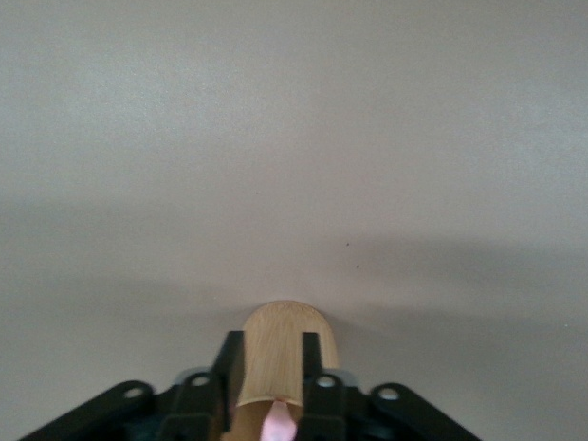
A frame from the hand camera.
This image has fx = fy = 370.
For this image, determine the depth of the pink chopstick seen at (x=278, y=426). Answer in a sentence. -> The depth is 234 mm.
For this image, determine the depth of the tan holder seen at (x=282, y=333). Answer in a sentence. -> The depth is 237 mm.
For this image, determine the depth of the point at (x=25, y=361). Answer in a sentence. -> The depth is 320 mm.
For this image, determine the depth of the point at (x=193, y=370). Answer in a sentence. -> The depth is 312 mm.
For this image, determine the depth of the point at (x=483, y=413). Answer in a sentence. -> The depth is 300 mm.
